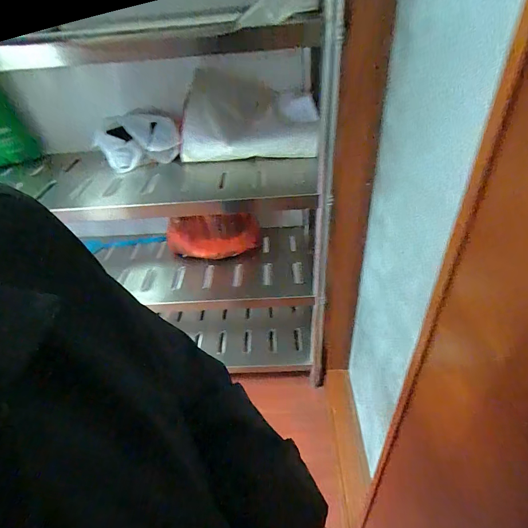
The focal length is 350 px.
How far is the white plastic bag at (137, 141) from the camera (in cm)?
93.3
